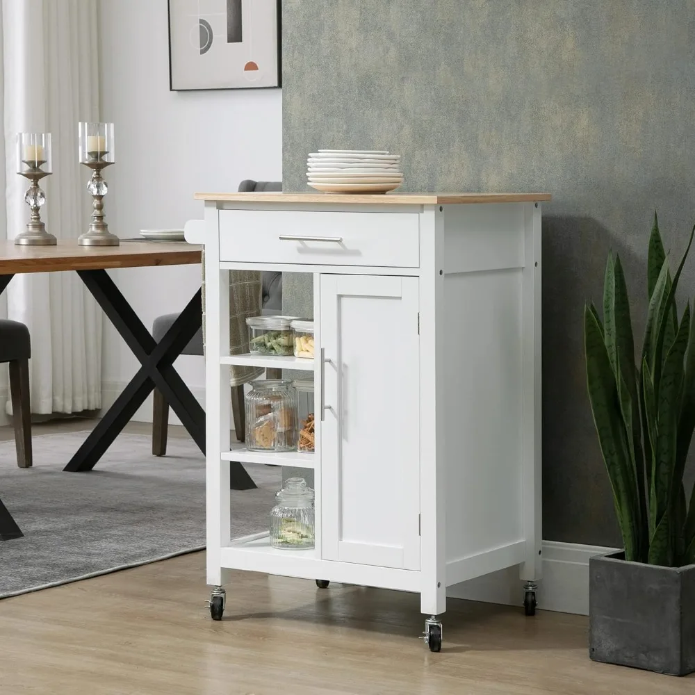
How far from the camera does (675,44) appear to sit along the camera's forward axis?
455cm

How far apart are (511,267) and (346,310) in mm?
416

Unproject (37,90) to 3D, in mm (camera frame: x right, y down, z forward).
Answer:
(-1281, -1060, 9160)

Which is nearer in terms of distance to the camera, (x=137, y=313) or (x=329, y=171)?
(x=329, y=171)

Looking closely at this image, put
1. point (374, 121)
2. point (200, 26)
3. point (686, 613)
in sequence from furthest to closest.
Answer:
1. point (200, 26)
2. point (374, 121)
3. point (686, 613)

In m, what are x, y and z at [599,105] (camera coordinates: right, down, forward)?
(0.53, -0.51, 4.70)

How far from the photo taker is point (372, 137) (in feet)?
17.0

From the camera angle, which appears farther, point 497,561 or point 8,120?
point 8,120

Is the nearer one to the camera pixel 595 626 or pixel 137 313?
pixel 595 626

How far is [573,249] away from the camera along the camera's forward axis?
189 inches

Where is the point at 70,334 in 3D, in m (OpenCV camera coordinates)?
(-1.18, -0.05, 9.49)

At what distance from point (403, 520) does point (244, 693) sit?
60 cm

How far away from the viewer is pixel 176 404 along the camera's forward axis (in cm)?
744

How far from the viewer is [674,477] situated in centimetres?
417

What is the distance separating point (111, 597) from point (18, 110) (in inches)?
176

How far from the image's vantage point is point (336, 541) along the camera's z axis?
14.8ft

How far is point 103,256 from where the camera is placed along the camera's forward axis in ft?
20.6

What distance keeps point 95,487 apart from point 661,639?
3.38 m

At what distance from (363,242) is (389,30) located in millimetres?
929

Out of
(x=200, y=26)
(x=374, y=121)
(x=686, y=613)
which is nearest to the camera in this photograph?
(x=686, y=613)

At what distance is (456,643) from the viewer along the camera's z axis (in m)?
4.44

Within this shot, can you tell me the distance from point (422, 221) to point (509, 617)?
1.02 metres

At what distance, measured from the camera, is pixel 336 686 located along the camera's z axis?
13.1 feet
